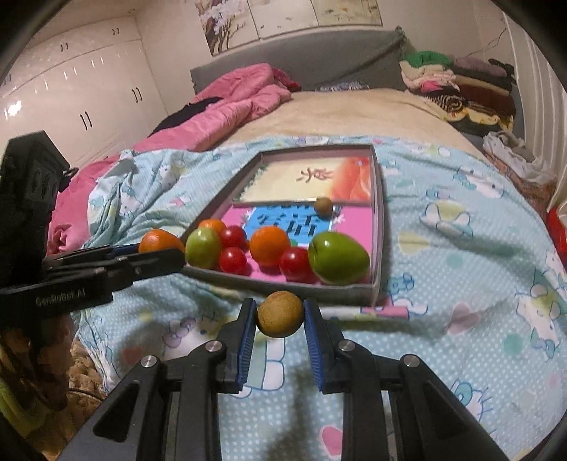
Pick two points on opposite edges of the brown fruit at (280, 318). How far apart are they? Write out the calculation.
Physical span ≈ 2.5 cm
Edges: (280, 291), (280, 337)
Apparent span = 337 - 291 = 46 px
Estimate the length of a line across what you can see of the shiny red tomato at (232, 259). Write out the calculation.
Physical span ≈ 2.9 cm
Edges: (219, 258), (247, 262)
Apparent span = sqrt((247 - 219)^2 + (262 - 258)^2) = 28 px
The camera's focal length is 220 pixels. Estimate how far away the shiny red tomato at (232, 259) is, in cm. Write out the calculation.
Distance = focal length * physical span / apparent span = 220 * 2.9 / 28 = 22.8 cm
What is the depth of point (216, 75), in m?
1.647
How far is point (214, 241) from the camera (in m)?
0.220
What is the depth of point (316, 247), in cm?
16.9
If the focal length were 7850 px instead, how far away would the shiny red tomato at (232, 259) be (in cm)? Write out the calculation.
Distance = focal length * physical span / apparent span = 7850 * 2.9 / 28 = 813.0 cm
